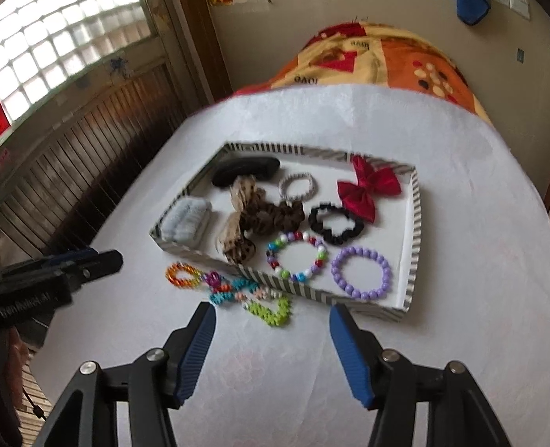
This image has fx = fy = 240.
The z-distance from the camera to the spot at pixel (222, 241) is 27.8 cm.
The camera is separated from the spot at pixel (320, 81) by 46.3 cm.
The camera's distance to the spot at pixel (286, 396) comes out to 18.4 cm.
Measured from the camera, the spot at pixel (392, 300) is 22.6 cm away.
